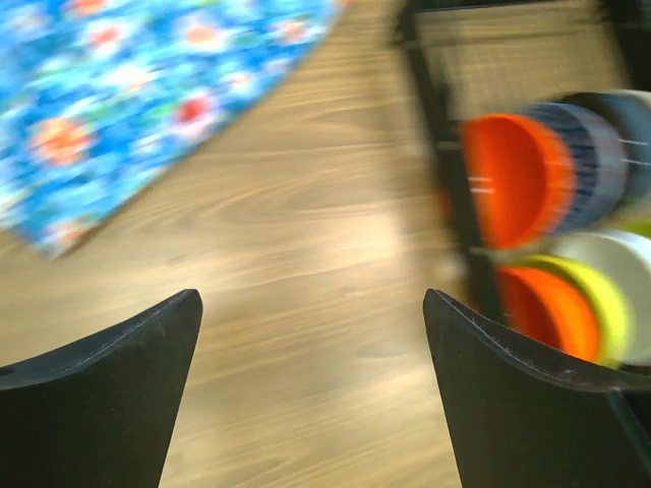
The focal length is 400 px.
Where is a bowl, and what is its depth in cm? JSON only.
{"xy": [519, 160], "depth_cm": 32.2}
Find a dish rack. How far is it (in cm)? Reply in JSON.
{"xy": [482, 56], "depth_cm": 43.6}
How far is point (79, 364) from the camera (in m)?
0.081
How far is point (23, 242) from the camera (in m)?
0.302
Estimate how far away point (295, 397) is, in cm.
34.1
